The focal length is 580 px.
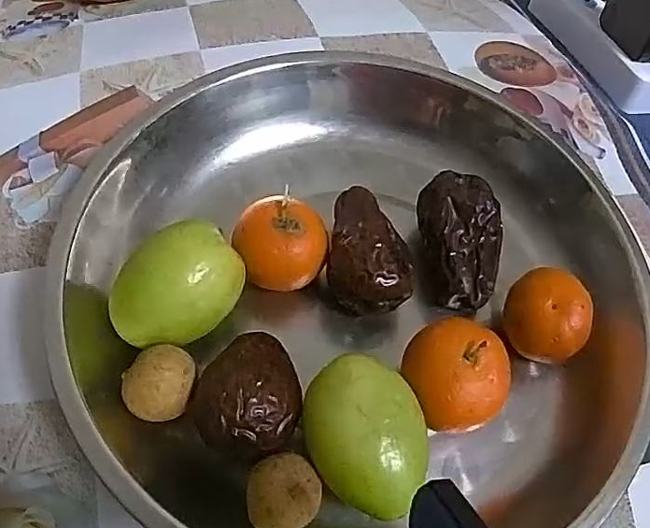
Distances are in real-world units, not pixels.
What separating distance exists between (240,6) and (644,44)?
0.252 meters

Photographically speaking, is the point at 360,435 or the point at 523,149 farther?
the point at 523,149

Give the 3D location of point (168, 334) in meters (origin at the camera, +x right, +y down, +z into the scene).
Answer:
(-0.052, 0.023, 0.186)

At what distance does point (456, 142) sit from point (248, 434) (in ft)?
0.559

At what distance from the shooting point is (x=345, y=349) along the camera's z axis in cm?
21.4

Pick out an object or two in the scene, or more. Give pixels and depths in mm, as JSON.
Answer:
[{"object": "steel bowl", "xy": [381, 117], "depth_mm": 270}]

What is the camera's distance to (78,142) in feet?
0.843

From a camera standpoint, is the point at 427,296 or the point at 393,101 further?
the point at 393,101

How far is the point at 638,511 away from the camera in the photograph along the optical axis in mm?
189

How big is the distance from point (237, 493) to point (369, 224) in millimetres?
106

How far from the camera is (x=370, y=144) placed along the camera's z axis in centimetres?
27.0

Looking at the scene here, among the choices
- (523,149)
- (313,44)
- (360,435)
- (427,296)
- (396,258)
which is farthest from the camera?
(313,44)

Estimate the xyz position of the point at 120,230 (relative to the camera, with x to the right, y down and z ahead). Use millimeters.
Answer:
(-79, -14, 214)

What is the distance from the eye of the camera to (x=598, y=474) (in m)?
0.169

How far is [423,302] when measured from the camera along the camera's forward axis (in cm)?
22.9

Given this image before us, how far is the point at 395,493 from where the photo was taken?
16.0 cm

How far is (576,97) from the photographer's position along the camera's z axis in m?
0.306

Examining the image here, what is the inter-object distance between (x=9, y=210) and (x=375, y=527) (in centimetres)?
20.7
